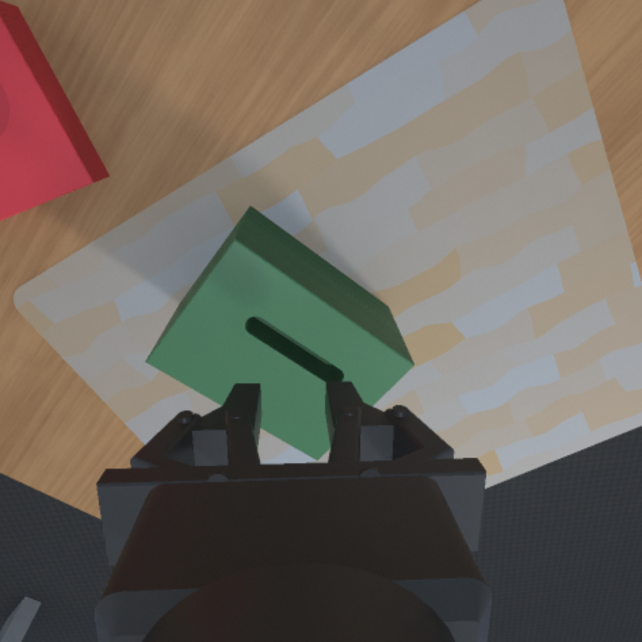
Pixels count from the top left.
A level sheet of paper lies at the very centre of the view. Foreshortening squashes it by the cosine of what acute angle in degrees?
28°

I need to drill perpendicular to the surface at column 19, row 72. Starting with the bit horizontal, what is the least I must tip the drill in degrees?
89°

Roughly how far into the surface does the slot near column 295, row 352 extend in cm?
1.5 cm

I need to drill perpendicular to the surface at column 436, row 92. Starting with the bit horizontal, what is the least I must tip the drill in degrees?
90°

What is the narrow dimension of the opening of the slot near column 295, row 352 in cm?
0.9 cm

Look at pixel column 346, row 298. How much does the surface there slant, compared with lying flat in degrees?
90°

